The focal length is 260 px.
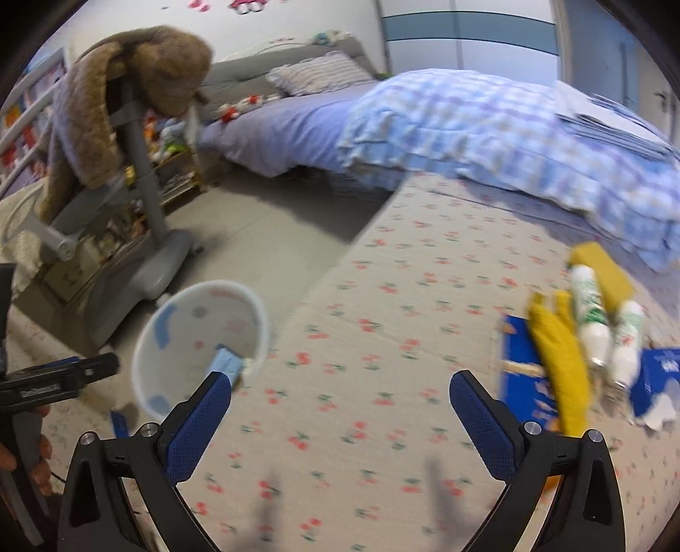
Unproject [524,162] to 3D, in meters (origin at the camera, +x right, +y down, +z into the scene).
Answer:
(0.244, -0.183, 0.253)

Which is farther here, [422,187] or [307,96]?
[307,96]

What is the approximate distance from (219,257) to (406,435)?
2.945 ft

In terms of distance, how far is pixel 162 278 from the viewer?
719 mm

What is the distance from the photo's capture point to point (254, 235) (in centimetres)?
92.2

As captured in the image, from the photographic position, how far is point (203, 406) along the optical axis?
0.082m

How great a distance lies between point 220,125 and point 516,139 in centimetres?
133.7

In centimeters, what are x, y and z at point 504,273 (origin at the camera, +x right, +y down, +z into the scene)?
(17.0, -2.7, 23.6)

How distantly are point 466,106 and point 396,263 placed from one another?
0.308 meters

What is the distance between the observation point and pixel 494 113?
0.269 m

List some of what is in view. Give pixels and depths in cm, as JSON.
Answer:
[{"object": "yellow cloth", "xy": [561, 361], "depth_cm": 13.1}]

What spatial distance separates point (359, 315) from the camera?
0.232 m

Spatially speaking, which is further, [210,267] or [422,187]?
[210,267]

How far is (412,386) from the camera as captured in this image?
0.183m

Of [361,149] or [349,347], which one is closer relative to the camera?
[349,347]

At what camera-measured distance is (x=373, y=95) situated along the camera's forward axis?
0.410 metres

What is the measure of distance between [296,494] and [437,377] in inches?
5.29

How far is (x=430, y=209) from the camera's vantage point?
323 mm
